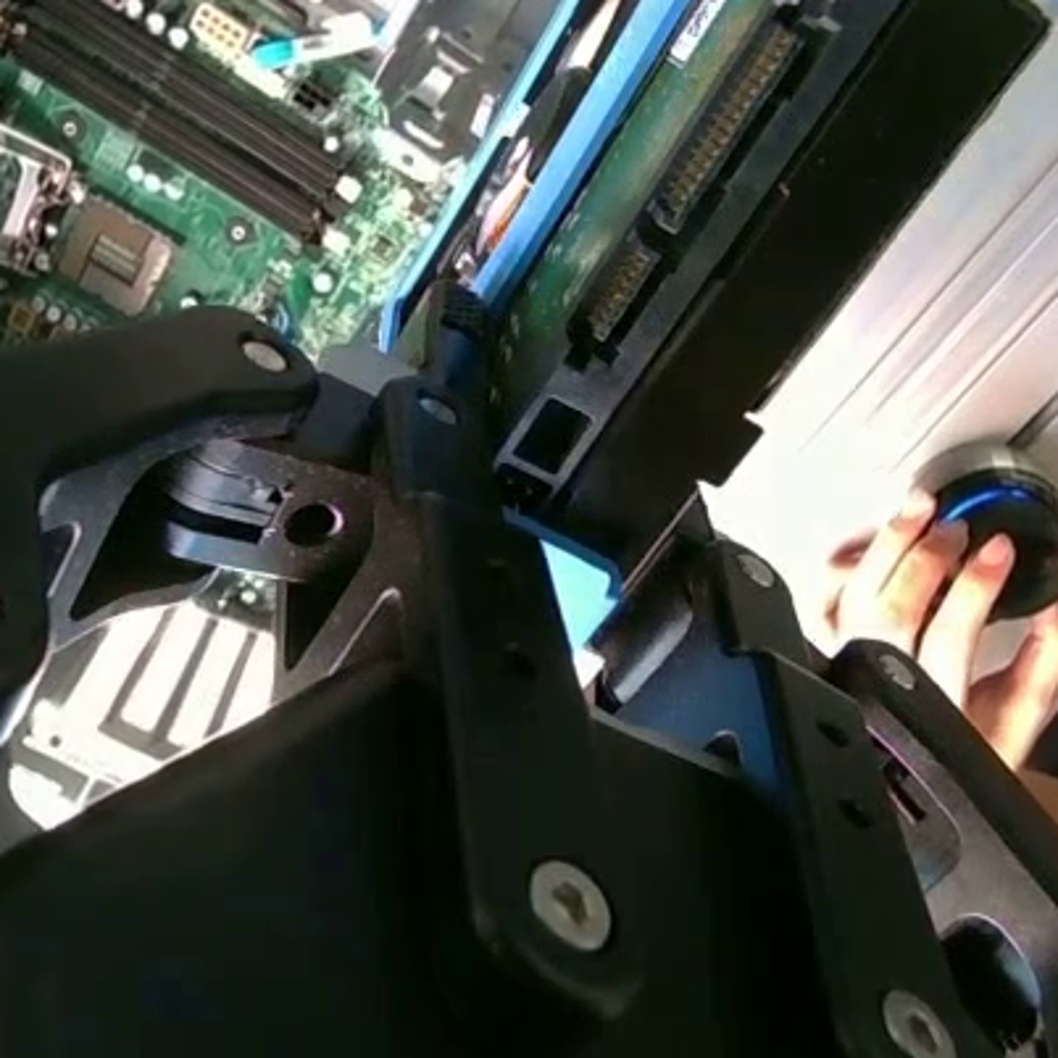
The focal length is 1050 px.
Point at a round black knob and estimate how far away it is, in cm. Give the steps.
Location: (1001, 527)
Opposite edges: (962, 445), (1053, 602)
Span in pixels = √((1053 − 962)² + (602 − 445)²) = 181 px
Actual span ≈ 7.6 cm
Depth = focal length × actual span ÷ span in pixels = 1050 × 7.6 ÷ 181 = 44.1 cm
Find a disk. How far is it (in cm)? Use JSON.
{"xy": [767, 188], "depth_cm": 10.6}
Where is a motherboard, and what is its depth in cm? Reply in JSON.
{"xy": [138, 135], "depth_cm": 39.8}
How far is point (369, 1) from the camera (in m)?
0.389
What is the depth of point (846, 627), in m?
0.460
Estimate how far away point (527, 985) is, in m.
0.060
